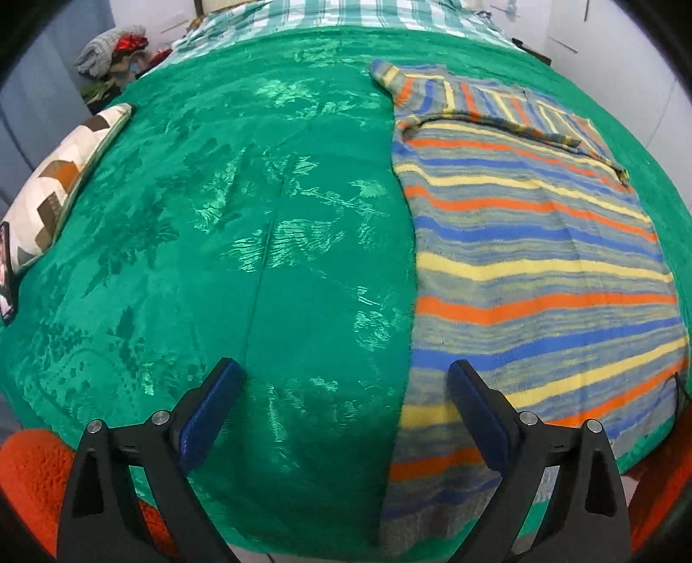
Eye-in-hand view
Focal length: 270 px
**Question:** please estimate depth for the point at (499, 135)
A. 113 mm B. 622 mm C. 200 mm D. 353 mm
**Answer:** C

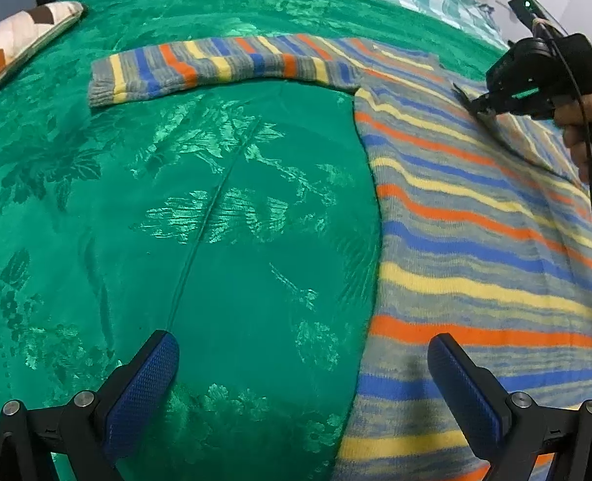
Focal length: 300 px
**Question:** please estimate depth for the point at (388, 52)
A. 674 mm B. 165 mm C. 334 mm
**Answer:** C

